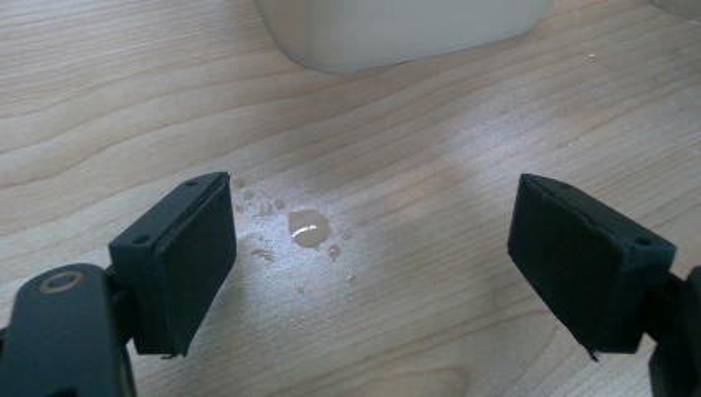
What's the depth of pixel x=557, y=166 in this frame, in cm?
14.8
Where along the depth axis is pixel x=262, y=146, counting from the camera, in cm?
13.4
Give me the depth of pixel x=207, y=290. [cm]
8.4
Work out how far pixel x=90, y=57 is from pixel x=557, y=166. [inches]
7.6
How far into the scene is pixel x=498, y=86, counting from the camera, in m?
0.162
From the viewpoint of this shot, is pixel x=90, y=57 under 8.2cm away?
Nope
